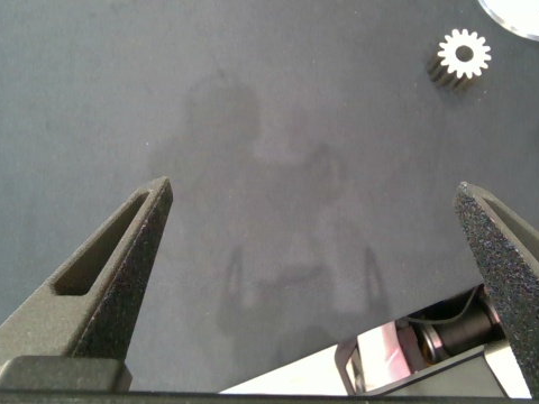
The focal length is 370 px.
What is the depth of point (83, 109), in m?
0.319
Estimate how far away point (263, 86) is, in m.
0.320
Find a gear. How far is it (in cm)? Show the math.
Pixel: (456, 66)
Edges: (441, 50), (481, 70)
Size in the image = √((481 - 441)² + (70 - 50)²) = 45 px
Real size ≈ 3.6 cm
Depth = focal length · real size / size in the image = 370 · 3.6 / 45 = 29.6 cm
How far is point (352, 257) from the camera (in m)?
0.300
